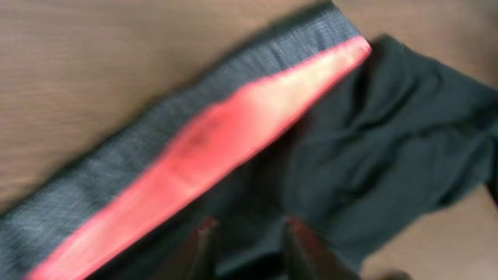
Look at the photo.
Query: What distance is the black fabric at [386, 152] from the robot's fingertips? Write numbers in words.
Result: twenty centimetres
